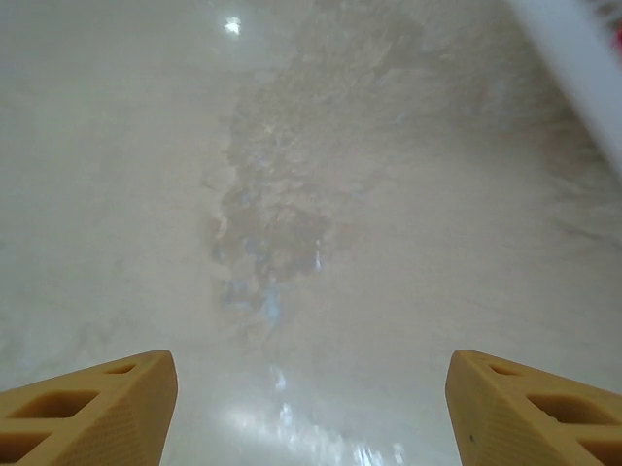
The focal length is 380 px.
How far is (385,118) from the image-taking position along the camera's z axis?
227 millimetres

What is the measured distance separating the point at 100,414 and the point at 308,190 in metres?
0.188

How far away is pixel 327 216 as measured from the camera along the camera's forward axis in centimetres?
23.6

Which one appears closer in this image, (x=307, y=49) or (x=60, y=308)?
(x=307, y=49)

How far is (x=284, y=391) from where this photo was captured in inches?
9.42

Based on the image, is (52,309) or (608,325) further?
(52,309)

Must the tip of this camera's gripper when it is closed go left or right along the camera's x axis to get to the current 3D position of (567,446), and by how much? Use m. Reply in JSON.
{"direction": "right", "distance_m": 0.037}

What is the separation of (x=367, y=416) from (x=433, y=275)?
9.1cm

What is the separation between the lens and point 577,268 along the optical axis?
19.4 cm

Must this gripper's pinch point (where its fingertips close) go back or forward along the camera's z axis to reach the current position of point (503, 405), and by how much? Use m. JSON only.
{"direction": "back", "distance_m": 0.025}

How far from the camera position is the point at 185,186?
0.881 feet

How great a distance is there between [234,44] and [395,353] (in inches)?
8.94

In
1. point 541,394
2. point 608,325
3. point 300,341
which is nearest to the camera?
point 541,394

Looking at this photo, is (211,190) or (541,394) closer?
(541,394)

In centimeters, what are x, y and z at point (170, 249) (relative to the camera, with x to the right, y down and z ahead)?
(-9.8, 1.4, 27.0)

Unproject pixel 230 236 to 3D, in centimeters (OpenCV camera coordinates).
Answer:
(-5.2, 0.4, 25.6)

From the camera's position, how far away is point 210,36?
0.268 meters

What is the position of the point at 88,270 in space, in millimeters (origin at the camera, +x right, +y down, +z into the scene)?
(-169, 31, 292)

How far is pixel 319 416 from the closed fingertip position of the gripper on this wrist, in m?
0.159

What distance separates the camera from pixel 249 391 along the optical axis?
24.7 cm

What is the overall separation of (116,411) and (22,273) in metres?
0.318

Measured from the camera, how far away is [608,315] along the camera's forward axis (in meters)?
0.189

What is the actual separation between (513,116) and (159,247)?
0.239m

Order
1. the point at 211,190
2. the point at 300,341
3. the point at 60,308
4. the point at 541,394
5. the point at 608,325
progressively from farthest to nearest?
the point at 60,308 → the point at 211,190 → the point at 300,341 → the point at 608,325 → the point at 541,394

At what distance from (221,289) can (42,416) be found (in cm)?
18.6

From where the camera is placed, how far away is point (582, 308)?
0.192m

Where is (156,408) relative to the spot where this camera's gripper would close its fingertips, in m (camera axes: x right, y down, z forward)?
(-0.035, 0.006, -0.009)
